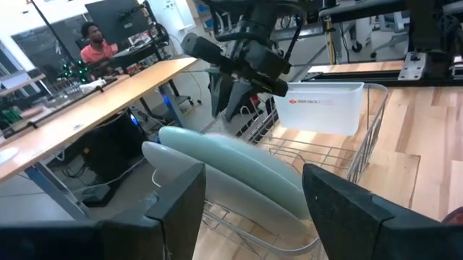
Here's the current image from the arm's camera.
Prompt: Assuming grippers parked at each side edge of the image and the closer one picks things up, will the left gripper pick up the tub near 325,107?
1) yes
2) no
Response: 2

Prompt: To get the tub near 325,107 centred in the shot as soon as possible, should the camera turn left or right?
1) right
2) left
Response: 1

